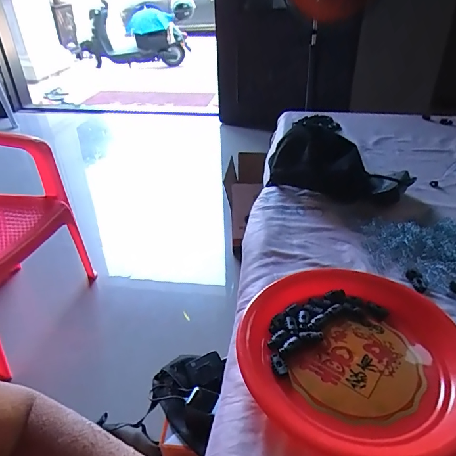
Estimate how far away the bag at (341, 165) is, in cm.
76.4
